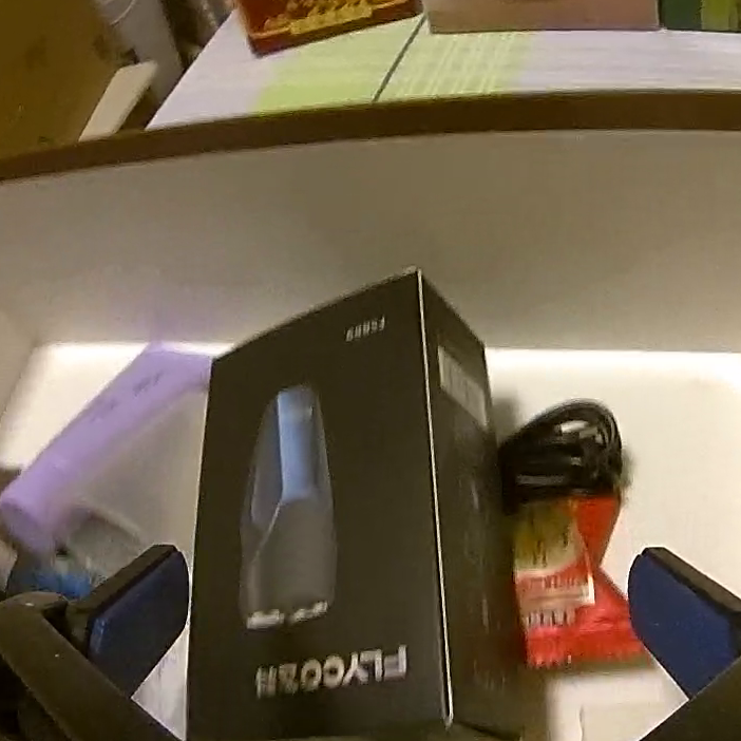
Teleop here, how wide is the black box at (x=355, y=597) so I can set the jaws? 9 cm
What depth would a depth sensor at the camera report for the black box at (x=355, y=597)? 19 cm
